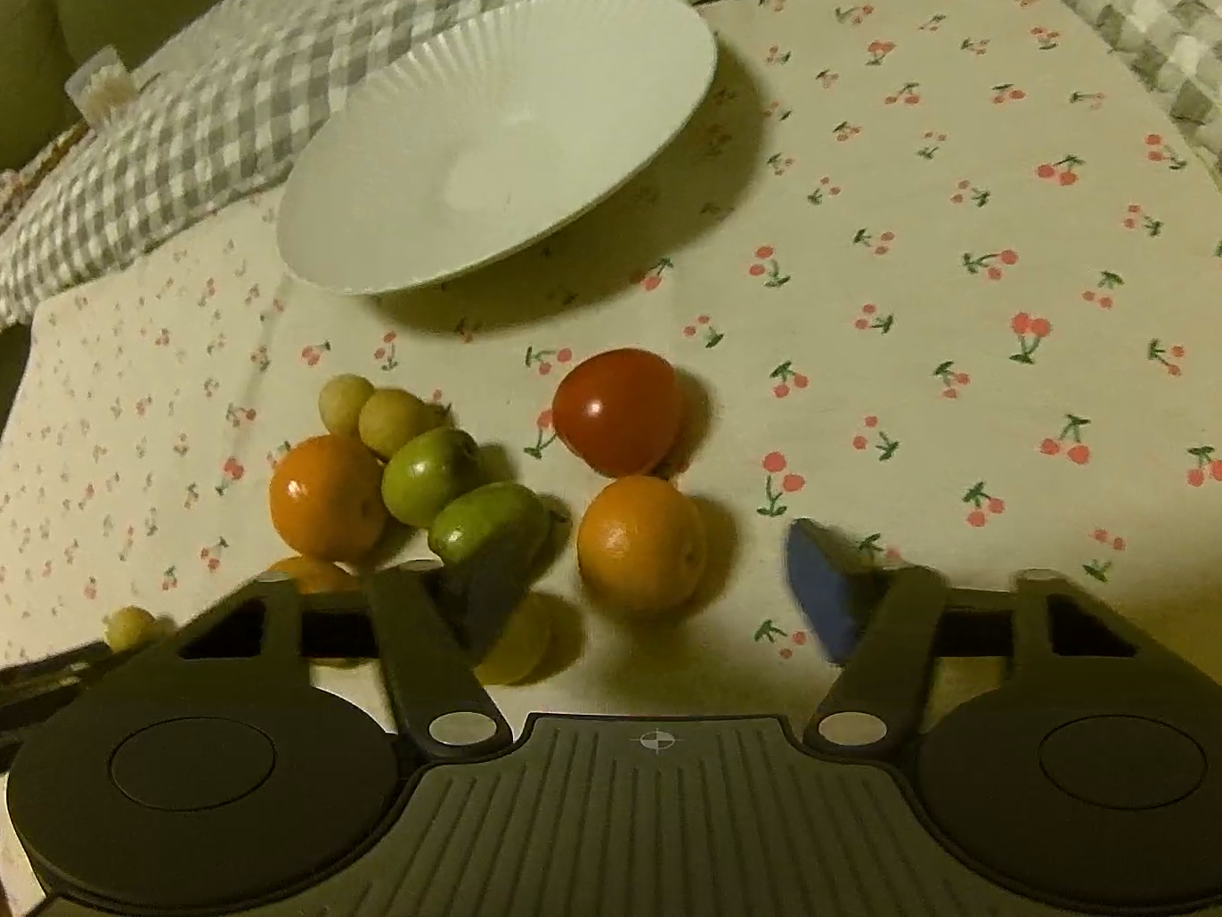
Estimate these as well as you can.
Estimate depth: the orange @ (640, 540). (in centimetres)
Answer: Roughly 15.2 cm.
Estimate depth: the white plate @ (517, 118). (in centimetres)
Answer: Roughly 31.3 cm.
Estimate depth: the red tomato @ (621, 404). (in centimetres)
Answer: Roughly 17.8 cm.
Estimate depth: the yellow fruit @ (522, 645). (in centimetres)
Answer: Roughly 15.7 cm.
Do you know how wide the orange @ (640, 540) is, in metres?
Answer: Just about 0.031 m.
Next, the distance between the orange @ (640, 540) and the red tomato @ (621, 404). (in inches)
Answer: About 1.6 in.
